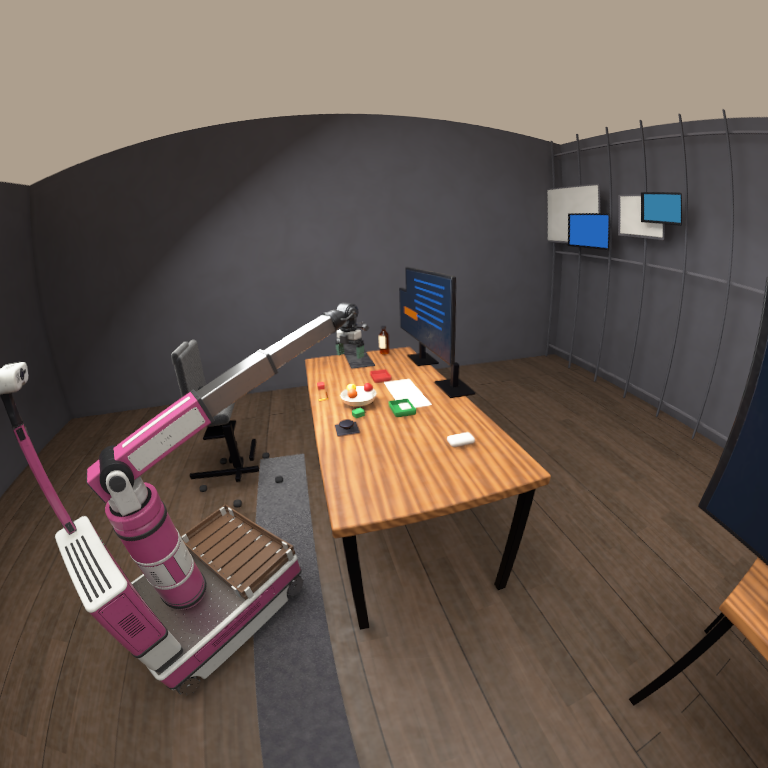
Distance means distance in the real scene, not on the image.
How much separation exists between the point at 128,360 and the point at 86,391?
0.810 metres

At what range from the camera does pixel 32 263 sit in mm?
2404

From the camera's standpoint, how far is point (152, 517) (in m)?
0.939

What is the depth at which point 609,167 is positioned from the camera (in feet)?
8.847

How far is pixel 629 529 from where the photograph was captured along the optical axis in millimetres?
1625

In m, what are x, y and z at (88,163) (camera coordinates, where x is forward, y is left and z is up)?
(2.275, 3.213, 2.398)

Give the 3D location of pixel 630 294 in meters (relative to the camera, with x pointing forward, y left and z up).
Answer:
(3.119, -2.732, 0.992)

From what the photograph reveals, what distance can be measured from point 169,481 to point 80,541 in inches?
60.75

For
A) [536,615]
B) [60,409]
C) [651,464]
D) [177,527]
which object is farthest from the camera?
[60,409]

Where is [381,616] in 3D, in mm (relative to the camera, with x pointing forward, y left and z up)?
(1352, 11, -1060)

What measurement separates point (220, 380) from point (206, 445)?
1.987m

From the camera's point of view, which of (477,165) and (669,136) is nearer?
(669,136)

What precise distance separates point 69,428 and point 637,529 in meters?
5.513

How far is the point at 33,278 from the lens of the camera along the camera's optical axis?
2.458 meters

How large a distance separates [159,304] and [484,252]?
3.723 metres

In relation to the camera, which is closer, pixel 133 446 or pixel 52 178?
pixel 133 446

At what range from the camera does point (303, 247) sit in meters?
3.340

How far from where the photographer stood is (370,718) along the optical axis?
2.907 feet

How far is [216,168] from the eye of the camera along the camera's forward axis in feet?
9.134

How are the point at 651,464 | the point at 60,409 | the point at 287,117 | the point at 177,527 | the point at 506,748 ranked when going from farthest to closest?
the point at 60,409, the point at 287,117, the point at 651,464, the point at 177,527, the point at 506,748

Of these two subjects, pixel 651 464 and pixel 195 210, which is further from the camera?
pixel 195 210

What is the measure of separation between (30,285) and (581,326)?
6821 mm

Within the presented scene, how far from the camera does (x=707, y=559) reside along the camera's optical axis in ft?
4.038
